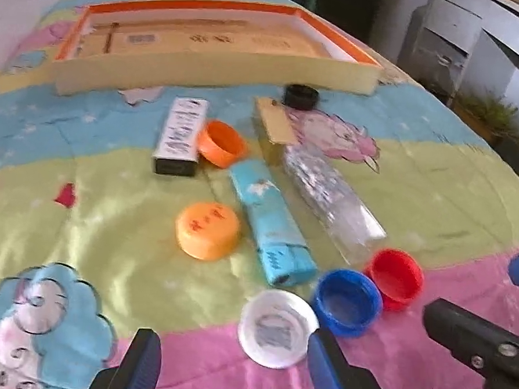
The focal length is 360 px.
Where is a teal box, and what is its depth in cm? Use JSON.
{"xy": [272, 225], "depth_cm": 17.2}
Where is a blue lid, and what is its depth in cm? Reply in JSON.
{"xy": [348, 302], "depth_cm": 15.7}
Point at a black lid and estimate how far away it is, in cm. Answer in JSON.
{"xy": [301, 96], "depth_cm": 28.1}
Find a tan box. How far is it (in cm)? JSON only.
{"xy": [275, 123], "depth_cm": 22.3}
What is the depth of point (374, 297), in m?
0.152
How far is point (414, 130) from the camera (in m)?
0.288
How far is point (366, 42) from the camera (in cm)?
210.3
